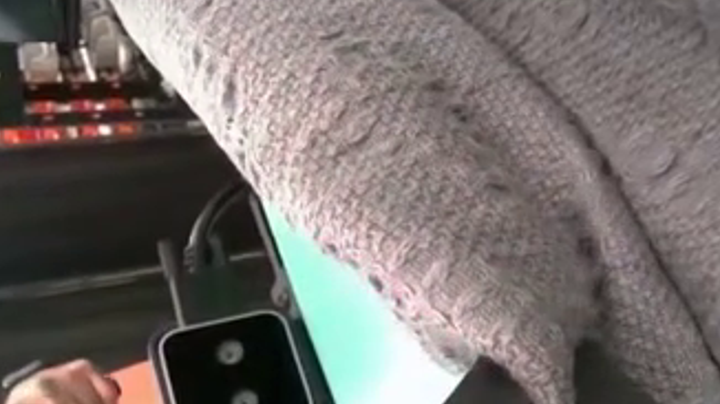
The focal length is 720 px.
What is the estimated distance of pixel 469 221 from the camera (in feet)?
0.331

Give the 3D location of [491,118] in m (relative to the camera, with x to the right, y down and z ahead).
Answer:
(0.021, -0.013, 0.113)

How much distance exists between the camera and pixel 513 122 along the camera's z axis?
4.42 inches

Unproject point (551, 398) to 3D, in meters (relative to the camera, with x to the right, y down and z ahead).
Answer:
(0.023, 0.023, 0.081)

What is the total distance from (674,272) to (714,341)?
0.038 ft

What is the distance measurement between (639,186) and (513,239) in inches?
0.98

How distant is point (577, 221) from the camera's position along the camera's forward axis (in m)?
0.104

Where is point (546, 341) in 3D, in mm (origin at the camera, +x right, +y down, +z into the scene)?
(24, 18, 90)

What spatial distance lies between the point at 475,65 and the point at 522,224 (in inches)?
1.19

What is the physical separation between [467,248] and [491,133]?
0.023 m

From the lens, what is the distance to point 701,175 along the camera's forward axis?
104 millimetres

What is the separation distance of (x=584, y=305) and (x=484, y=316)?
0.054ft

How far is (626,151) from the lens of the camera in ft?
0.365

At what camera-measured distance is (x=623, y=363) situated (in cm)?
9.9

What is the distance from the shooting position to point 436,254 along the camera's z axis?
0.326 ft

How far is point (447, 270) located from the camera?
98mm

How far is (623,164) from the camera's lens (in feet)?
0.363
